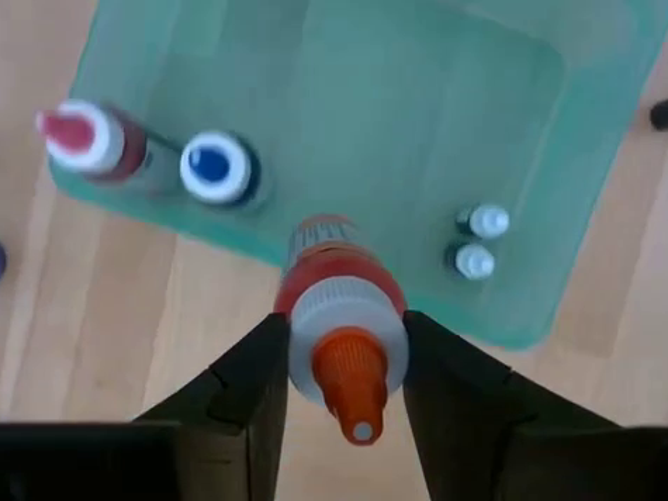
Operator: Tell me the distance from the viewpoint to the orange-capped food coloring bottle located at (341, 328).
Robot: 9.6 cm.
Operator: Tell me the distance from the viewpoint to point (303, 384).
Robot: 9.8 cm.
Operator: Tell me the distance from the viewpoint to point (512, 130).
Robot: 28.6 cm.
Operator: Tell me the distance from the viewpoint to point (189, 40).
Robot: 27.2 cm.
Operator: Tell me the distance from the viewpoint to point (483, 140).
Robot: 28.5 cm.
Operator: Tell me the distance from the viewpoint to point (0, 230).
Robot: 27.2 cm.
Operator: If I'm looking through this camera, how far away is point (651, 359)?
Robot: 30.0 cm.
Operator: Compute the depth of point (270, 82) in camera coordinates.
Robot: 27.6 cm.
